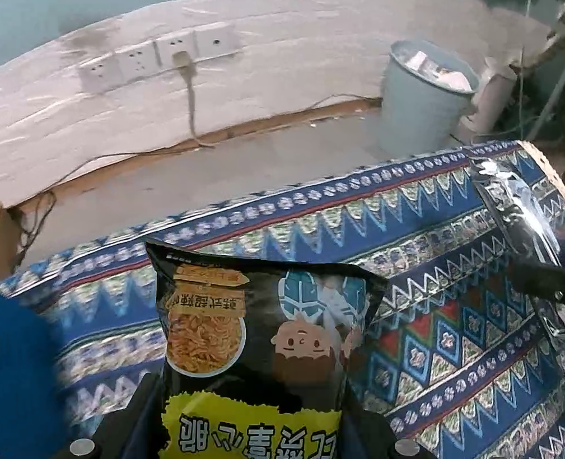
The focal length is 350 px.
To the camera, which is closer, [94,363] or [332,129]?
[94,363]

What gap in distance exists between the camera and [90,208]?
0.777 m

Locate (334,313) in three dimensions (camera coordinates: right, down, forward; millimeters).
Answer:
(17, 26, 106)

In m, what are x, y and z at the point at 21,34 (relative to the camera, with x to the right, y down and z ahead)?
(-0.477, -0.417, 0.447)

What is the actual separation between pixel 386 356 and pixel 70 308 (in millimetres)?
260

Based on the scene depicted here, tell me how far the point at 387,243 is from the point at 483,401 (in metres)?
0.169

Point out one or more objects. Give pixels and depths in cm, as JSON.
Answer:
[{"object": "pale blue waste bin", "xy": [424, 93], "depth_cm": 70.0}, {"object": "silver packet", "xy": [519, 228], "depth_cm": 16.1}, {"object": "patterned blue tablecloth", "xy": [441, 362], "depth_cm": 25.7}, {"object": "black noodle snack bag", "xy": [256, 373], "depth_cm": 9.1}]

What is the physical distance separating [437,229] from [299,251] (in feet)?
0.485

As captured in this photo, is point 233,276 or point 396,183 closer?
point 233,276

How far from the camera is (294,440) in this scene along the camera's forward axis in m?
0.085

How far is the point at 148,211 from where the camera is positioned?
2.554 ft

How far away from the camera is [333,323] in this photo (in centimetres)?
10.4

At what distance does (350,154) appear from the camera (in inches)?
35.94

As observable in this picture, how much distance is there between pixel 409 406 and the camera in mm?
234

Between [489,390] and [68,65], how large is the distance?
85.0 cm

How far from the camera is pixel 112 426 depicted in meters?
0.071

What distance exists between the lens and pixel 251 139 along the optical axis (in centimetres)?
91.1

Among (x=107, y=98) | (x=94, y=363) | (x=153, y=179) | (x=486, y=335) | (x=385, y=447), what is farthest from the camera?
(x=153, y=179)
